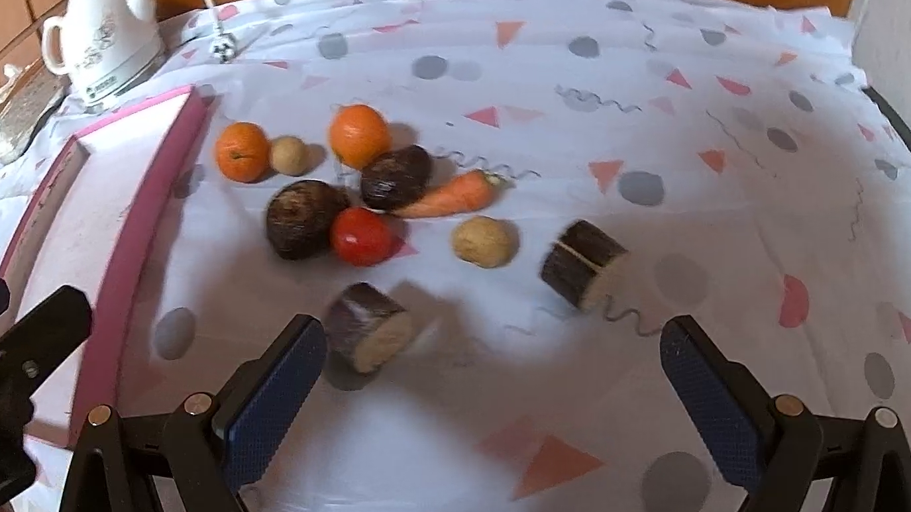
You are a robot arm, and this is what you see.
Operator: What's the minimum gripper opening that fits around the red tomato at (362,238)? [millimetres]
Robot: 32 millimetres
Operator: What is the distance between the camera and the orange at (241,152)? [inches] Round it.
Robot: 9 inches
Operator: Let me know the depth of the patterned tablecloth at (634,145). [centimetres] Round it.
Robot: 27 centimetres
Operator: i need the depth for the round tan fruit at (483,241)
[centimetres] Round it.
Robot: 19 centimetres
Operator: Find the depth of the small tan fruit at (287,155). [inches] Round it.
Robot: 9 inches
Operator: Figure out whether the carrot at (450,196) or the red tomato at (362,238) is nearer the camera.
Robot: The red tomato
